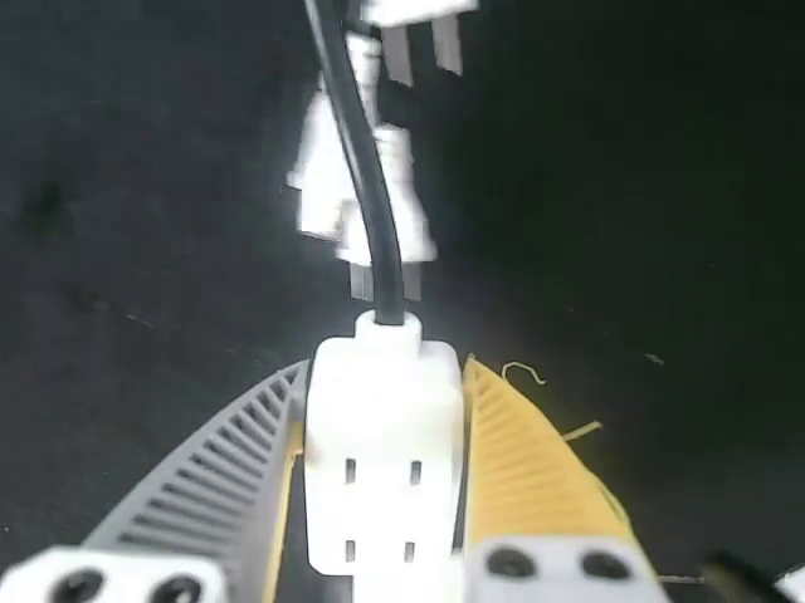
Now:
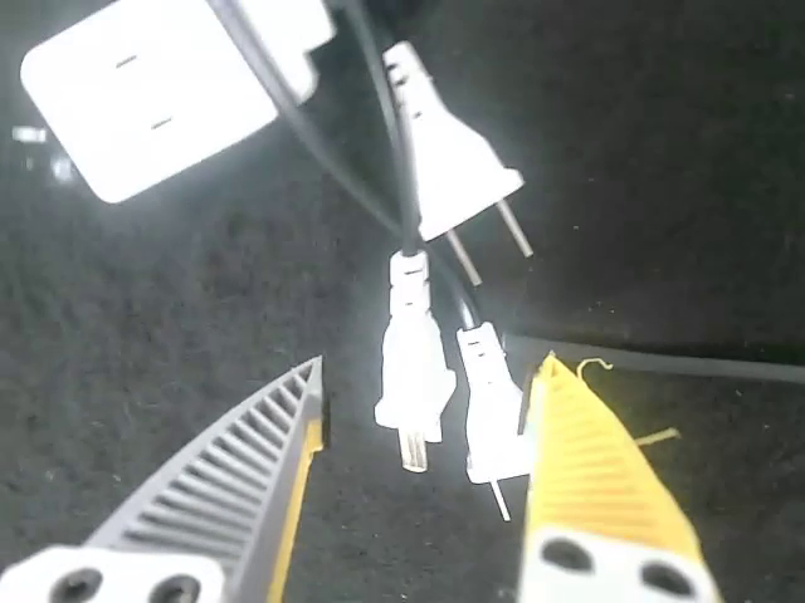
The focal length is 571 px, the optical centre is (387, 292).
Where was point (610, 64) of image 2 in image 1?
out of view
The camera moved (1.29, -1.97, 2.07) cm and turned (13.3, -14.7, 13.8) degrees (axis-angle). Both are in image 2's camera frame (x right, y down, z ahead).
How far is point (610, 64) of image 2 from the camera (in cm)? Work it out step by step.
Match in image 1: out of view, so can't triangulate
Depth ~ 11.9 cm
